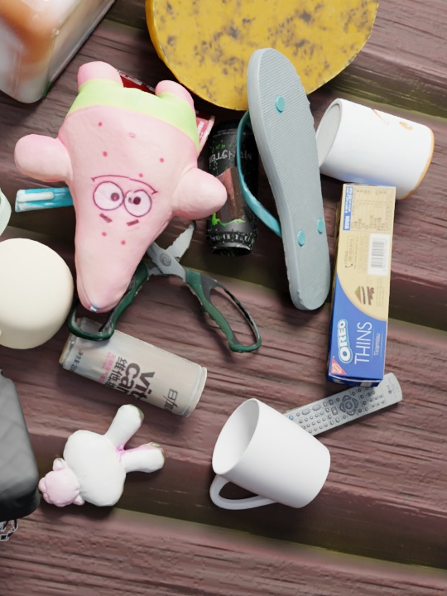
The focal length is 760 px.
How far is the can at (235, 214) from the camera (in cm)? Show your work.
Edges: (232, 121), (232, 255)
Physical span: about 13.9 cm
Span in the image = 255 - 121 = 134 px
Depth = focal length * physical span / span in the image = 760 * 13.9 / 134 = 78.8 cm
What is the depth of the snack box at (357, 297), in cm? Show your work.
Edges: (368, 185), (354, 386)
Physical span: about 21.1 cm
Span in the image = sqrt((368 - 354)^2 + (386 - 185)^2) = 201 px
Depth = focal length * physical span / span in the image = 760 * 21.1 / 201 = 79.8 cm
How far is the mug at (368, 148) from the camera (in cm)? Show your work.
Edges: (316, 128), (429, 166)
Physical span: about 12.7 cm
Span in the image = sqrt((429 - 316)^2 + (166 - 128)^2) = 119 px
Depth = focal length * physical span / span in the image = 760 * 12.7 / 119 = 81.1 cm
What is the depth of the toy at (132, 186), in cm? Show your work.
Edges: (93, 61), (105, 311)
Physical span: about 22.6 cm
Span in the image = sqrt((105 - 93)^2 + (311 - 61)^2) = 250 px
Depth = focal length * physical span / span in the image = 760 * 22.6 / 250 = 68.7 cm
